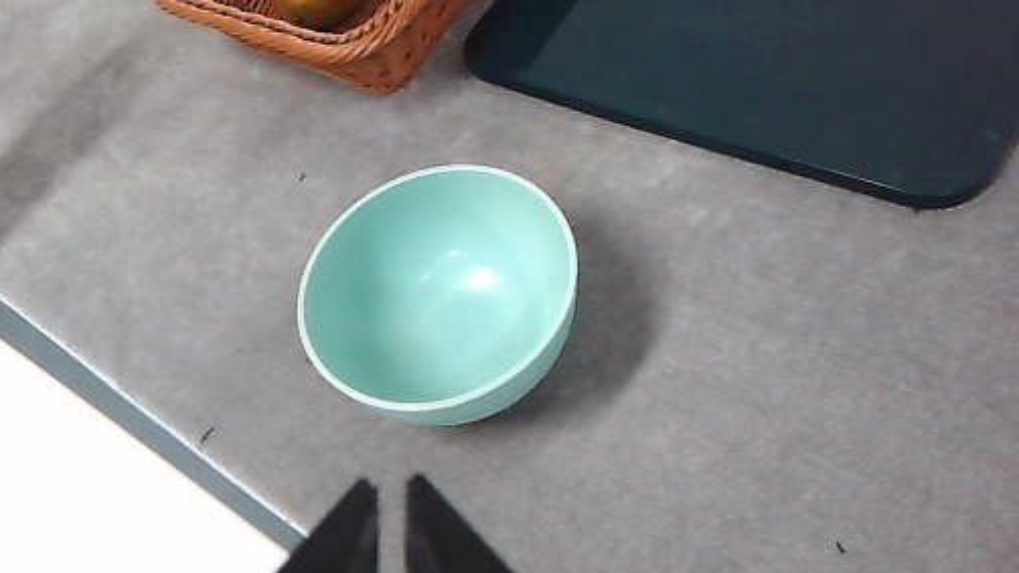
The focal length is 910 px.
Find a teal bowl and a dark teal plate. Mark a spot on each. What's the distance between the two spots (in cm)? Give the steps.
Teal bowl: pixel (440, 286), depth: about 42.3 cm
Dark teal plate: pixel (827, 43), depth: about 43.6 cm
Difference in the image plane: about 21.8 cm
Depth difference = 43.6 - 42.3 = 1.3 cm
Total distance = sqrt(difference in the image plane^2 + depth difference^2) = sqrt(21.8^2 + 1.3^2) = 21.8 cm
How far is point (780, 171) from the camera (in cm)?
41.2
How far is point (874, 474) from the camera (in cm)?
33.2
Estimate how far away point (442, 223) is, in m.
0.413
